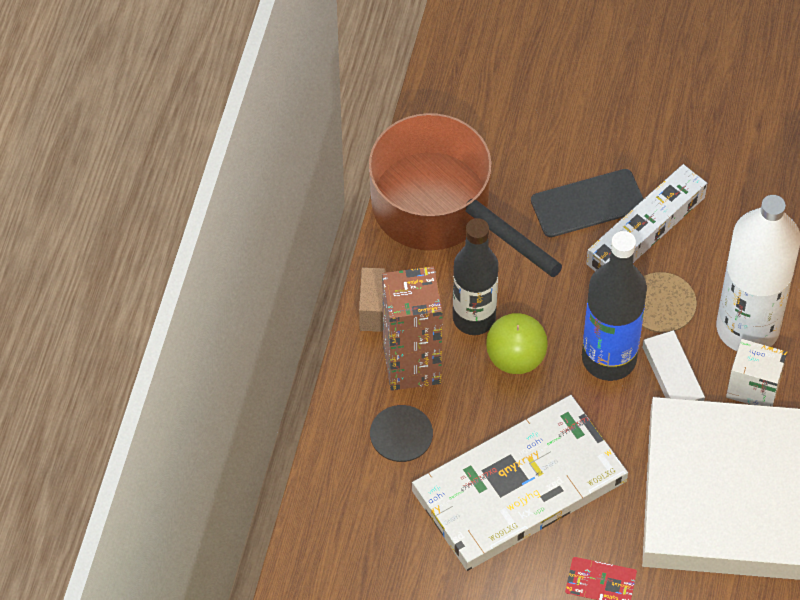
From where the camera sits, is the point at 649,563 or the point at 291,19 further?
the point at 291,19

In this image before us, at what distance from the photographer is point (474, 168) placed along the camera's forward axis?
395.4 cm

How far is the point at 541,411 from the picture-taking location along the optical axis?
3.737m

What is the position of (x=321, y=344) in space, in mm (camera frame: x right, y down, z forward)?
(-136, 77, 4817)

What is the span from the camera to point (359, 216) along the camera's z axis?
16.237 feet

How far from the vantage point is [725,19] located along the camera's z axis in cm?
409.8

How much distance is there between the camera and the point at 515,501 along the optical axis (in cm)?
366.9

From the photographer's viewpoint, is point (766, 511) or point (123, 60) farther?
point (123, 60)

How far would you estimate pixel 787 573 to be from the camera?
3627mm

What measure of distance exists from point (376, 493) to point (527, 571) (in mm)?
229

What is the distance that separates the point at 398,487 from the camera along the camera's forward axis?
12.176 feet

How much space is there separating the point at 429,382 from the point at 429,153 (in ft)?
1.233

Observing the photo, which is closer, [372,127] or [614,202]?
[614,202]

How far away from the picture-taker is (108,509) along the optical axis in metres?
3.519

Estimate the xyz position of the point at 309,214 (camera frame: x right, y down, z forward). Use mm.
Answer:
(-149, -141, 4597)

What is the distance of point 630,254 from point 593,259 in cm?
30.4

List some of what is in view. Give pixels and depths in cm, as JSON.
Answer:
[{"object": "bottle", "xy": [614, 313], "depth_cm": 363.5}]

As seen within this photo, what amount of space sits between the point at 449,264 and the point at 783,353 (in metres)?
0.488
